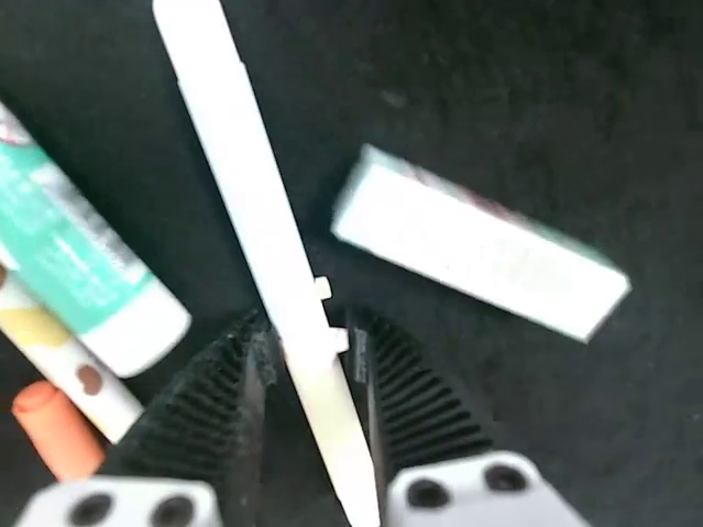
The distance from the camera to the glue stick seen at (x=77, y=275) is 10 cm.
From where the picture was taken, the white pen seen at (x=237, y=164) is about 10 cm away.
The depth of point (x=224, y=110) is 9 cm.
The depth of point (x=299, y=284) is 11 cm.
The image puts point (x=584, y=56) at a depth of 10 cm.
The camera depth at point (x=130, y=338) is 10 cm.
